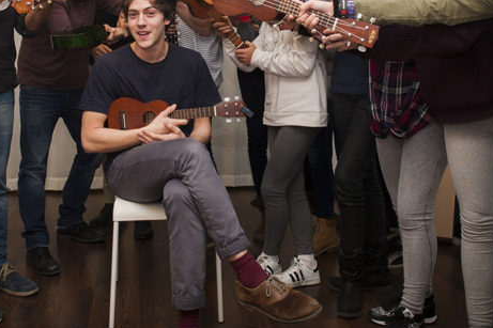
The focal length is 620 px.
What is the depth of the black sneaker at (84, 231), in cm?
335.0
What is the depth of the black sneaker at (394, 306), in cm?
235.9
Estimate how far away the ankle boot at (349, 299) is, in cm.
245.5
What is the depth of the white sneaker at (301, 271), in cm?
270.7
